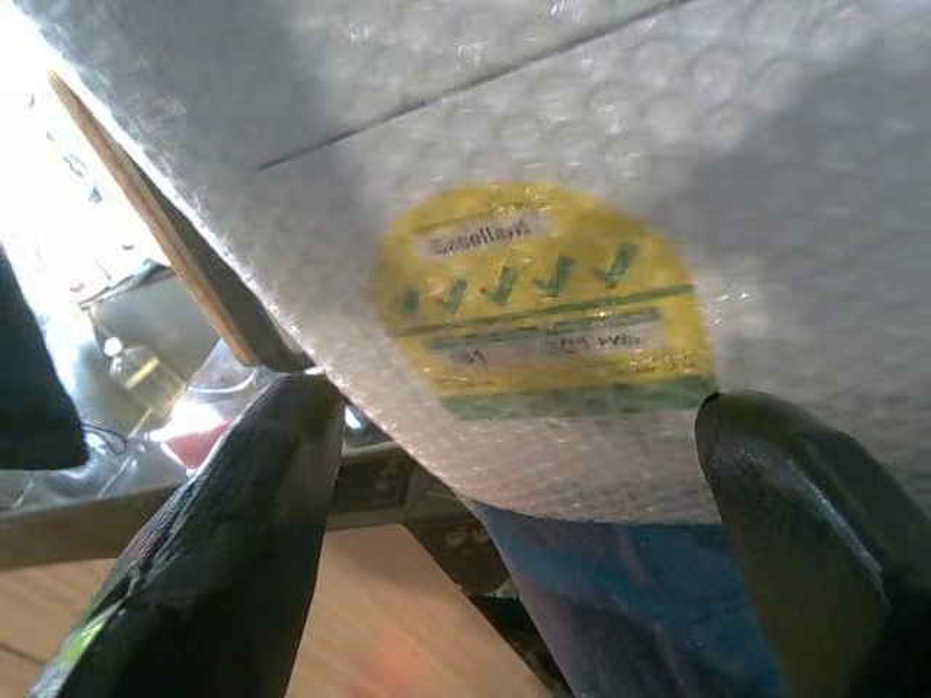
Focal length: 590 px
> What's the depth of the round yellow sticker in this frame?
Approximately 5.5 in
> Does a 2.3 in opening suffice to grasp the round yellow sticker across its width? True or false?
False
